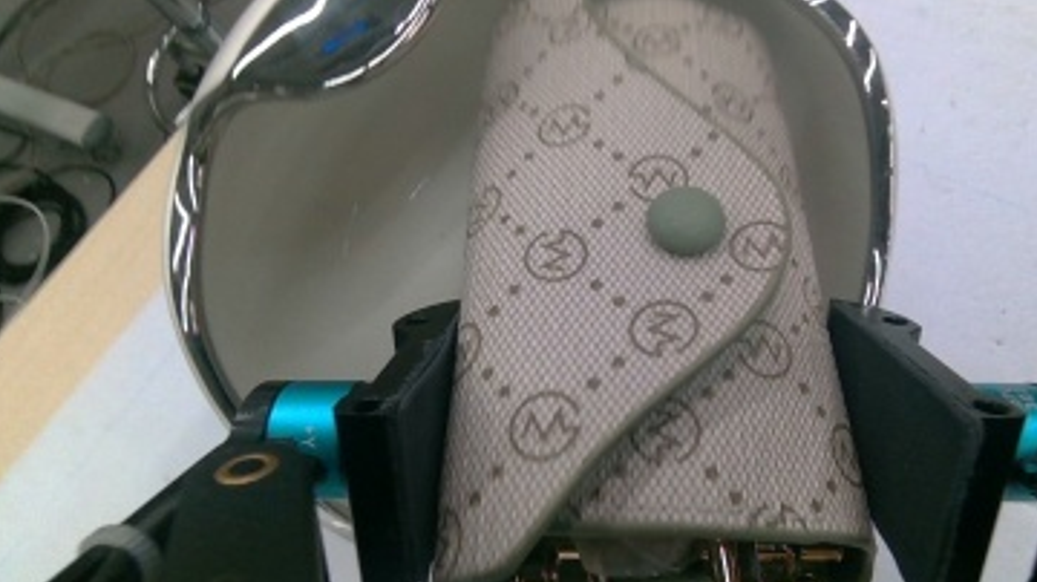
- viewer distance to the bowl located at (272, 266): 11.3 centimeters
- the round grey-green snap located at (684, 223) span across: 1.1 centimeters
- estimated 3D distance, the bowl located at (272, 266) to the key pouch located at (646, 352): 7.3 centimeters
